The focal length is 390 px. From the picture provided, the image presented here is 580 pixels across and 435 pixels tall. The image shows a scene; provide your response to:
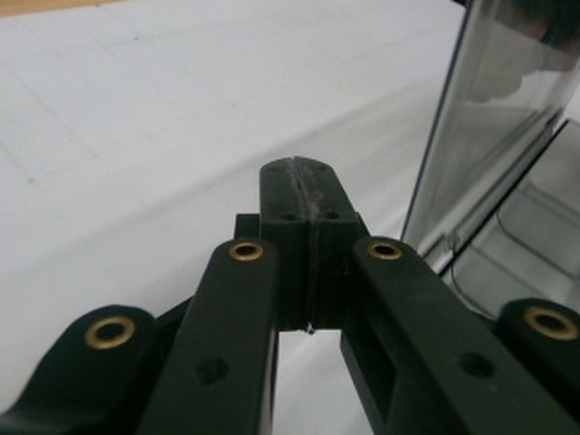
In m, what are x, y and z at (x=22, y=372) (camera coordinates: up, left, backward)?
(-0.048, 0.083, -0.118)

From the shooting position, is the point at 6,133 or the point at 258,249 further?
the point at 6,133

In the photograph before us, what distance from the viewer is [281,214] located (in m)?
0.087

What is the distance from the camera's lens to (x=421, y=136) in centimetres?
26.5

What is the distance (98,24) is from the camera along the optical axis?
0.273 meters

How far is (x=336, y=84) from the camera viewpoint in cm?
29.0

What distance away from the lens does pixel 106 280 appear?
0.145m

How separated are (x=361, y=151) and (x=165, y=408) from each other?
0.212 metres

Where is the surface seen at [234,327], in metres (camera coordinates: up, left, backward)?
(-0.016, 0.008, -0.058)

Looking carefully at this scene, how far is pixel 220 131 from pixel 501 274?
6.44 inches

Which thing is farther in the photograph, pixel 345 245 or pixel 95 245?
pixel 95 245

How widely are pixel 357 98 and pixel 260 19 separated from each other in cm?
12.9

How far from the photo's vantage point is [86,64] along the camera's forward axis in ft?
0.778

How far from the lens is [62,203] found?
0.537 ft

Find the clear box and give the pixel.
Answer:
(522, 182)

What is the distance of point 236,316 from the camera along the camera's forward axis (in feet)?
0.199

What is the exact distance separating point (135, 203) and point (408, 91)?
0.748ft

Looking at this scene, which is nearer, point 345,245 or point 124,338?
point 124,338
